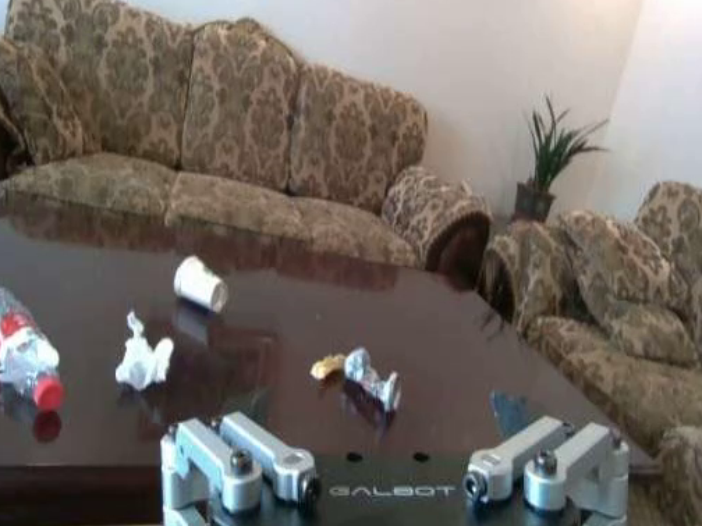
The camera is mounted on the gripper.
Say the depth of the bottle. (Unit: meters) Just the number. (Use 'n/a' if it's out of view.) 0.7
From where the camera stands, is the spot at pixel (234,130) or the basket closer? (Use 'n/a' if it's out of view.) n/a
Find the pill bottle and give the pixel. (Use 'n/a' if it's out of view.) n/a
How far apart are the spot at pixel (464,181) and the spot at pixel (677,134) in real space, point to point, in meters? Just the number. 1.4
